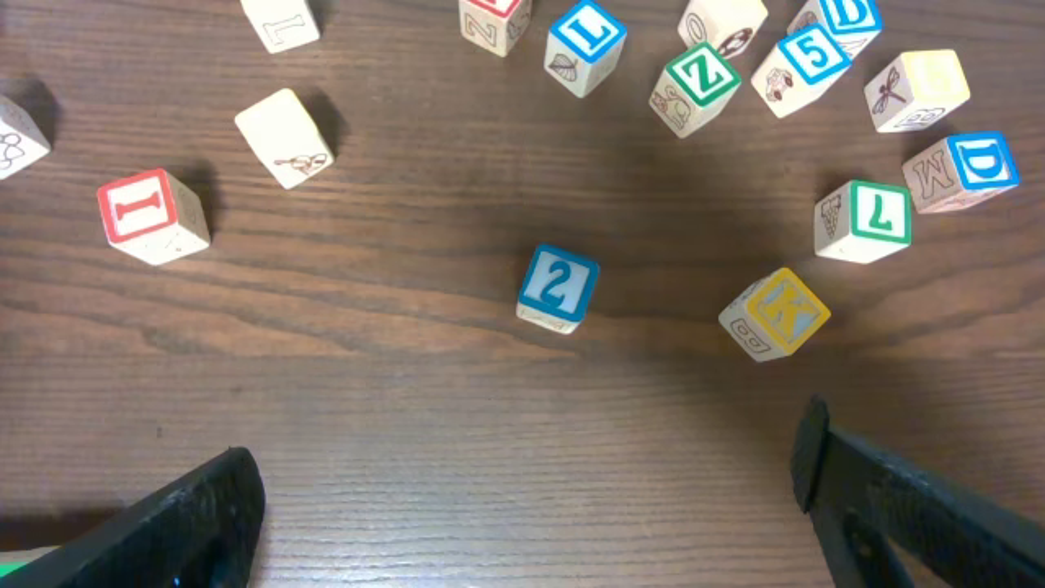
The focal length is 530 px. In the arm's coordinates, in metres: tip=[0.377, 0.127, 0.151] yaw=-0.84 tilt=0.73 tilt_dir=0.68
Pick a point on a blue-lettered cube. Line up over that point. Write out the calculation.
Blue-lettered cube: pixel (964, 170)
Going straight down, the gripper lands at: (503, 467)
Error right in the picture ~ 0.225 m
Error up in the picture ~ 0.142 m
Picture right, in the arm's axes = (cos(yaw), sin(yaw)) = (cos(-0.84), sin(-0.84)) = (0.667, -0.745)
Picture up, in the arm's axes = (-sin(yaw), cos(yaw)) = (0.745, 0.667)
Move = error right * picture right + error up * picture up = 0.225 * (0.667, -0.745) + 0.142 * (0.745, 0.667) = (0.256, -0.073) m
Goal = tip + move = (0.377, 0.127) + (0.256, -0.073) = (0.633, 0.054) m
Distance to move = sqrt(0.256**2 + (-0.073)**2) = 0.266 m
Lined up already (within 0.02 m)? 0.266 >= 0.02, so no
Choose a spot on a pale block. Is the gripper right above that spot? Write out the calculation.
Pale block: pixel (154, 221)
Going straight down, the gripper lands at: (503, 467)
Error right in the picture ~ -0.157 m
Error up in the picture ~ 0.103 m
Picture right, in the arm's axes = (cos(yaw), sin(yaw)) = (cos(-0.84), sin(-0.84)) = (0.667, -0.745)
Picture up, in the arm's axes = (-sin(yaw), cos(yaw)) = (0.745, 0.667)
Move = error right * picture right + error up * picture up = -0.157 * (0.667, -0.745) + 0.103 * (0.745, 0.667) = (-0.028, 0.186) m
Goal = tip + move = (0.377, 0.127) + (-0.028, 0.186) = (0.349, 0.313) m
Distance to move = sqrt((-0.028)**2 + 0.186**2) = 0.188 m
Lined up (within 0.02 m)? 0.188 >= 0.02, so no
